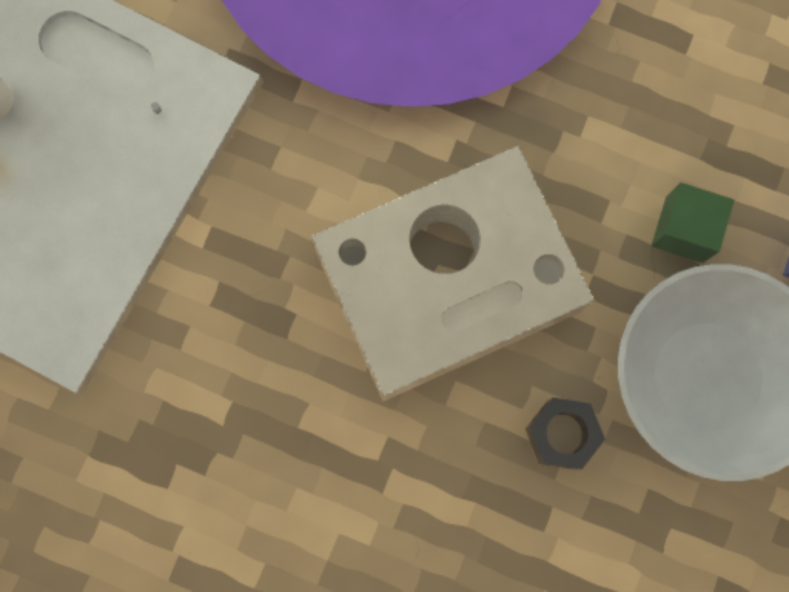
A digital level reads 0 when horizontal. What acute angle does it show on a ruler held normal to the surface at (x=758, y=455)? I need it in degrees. 31°
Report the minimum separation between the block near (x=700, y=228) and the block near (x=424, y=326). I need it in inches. 2 inches
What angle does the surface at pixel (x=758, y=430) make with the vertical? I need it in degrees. 48°
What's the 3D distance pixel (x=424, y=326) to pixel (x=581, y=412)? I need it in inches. 3 inches
